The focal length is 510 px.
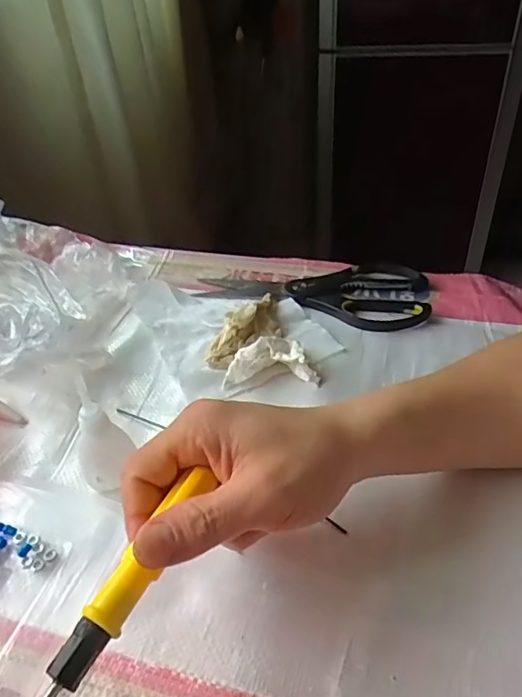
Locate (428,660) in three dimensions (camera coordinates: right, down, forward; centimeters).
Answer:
(8.1, 15.0, 24.5)

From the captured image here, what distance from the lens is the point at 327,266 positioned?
1.771 ft

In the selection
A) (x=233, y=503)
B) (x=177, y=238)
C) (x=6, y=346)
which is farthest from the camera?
(x=177, y=238)

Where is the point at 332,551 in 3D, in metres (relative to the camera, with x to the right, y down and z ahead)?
(0.041, 0.115, 0.288)

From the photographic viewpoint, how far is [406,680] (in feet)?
0.78

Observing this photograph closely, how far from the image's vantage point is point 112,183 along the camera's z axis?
3.821 feet

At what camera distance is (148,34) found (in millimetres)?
1170

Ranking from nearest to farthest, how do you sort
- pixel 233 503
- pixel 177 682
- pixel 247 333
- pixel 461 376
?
pixel 233 503 → pixel 177 682 → pixel 461 376 → pixel 247 333

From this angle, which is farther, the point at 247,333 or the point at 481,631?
the point at 247,333

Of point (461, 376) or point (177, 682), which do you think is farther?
point (461, 376)

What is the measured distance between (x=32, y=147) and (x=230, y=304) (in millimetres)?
906

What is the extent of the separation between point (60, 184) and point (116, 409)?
967mm

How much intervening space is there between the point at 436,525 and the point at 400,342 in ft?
0.60

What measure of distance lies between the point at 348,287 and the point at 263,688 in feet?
1.15

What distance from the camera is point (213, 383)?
40.3 centimetres

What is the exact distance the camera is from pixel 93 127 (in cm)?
106.8

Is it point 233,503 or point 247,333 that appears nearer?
point 233,503

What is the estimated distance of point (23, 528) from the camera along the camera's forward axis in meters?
0.31

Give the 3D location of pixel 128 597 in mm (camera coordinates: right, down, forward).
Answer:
(-53, 100, 203)

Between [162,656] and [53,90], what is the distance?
1.10 metres

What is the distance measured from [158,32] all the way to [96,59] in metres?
0.39

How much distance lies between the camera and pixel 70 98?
1.04 metres

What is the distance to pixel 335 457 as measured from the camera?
0.24 meters
